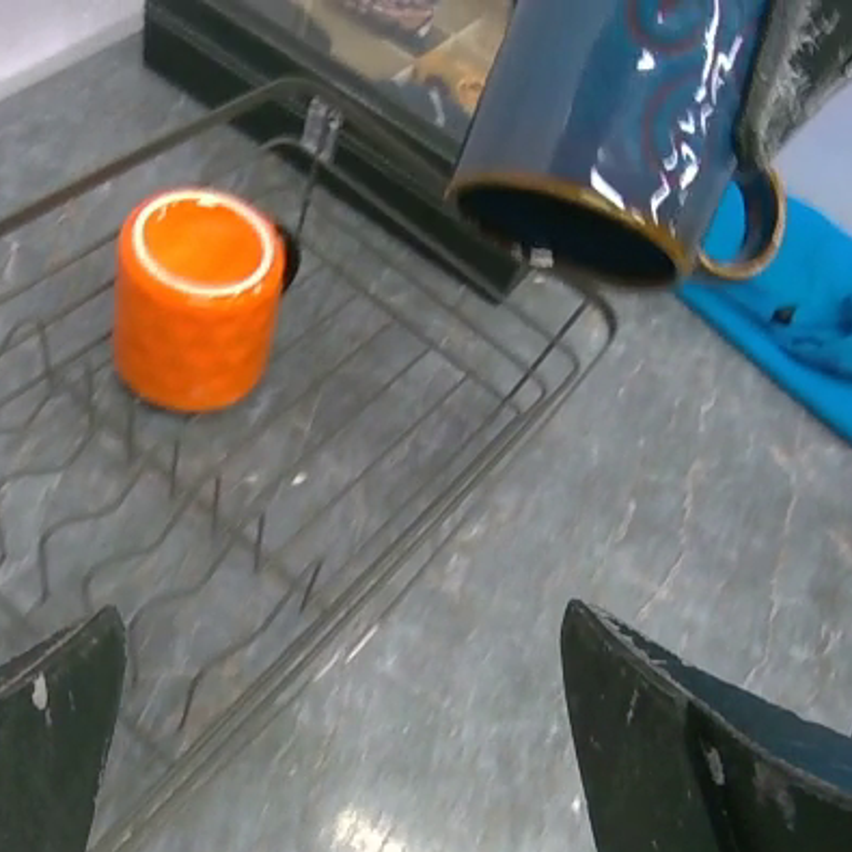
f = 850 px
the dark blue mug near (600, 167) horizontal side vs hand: right
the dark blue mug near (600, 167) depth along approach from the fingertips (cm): 9.0
